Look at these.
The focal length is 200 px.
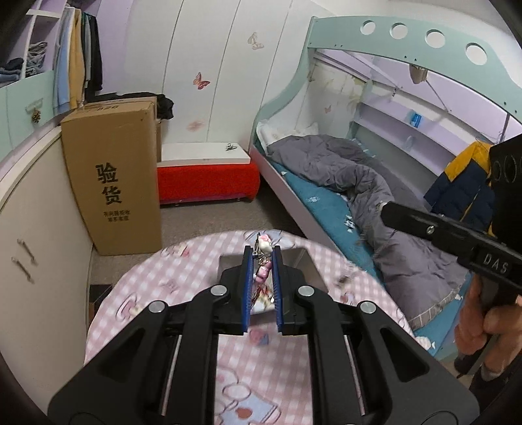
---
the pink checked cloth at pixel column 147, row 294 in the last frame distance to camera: 24.9 cm.
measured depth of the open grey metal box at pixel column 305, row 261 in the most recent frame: 32.0 cm.
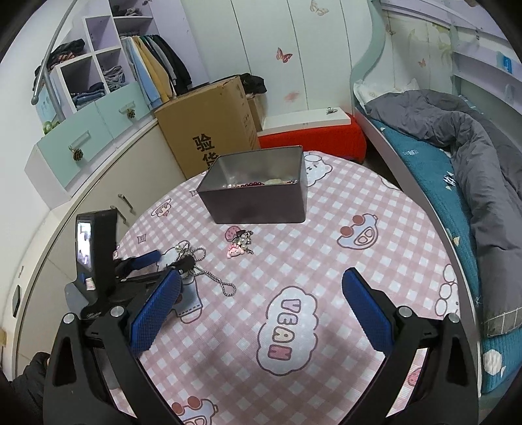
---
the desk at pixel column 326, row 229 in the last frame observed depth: 25.2 cm.
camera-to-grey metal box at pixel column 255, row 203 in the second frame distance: 26.2 cm.
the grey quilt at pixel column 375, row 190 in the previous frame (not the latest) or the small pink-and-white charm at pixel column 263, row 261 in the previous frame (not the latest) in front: The small pink-and-white charm.
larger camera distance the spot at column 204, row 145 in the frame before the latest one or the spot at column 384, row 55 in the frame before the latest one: The spot at column 204, row 145 in the frame before the latest one.
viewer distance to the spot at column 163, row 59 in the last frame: 93.9 cm.
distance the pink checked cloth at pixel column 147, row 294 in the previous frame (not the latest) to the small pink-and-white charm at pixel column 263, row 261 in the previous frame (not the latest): 24.1 cm.
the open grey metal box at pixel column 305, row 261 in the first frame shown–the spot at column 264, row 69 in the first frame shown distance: 150.8 cm.
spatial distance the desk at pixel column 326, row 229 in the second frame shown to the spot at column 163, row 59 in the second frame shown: 145.8 cm.
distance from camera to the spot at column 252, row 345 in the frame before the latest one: 23.2 cm.
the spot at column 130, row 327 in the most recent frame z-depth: 5.7 cm.
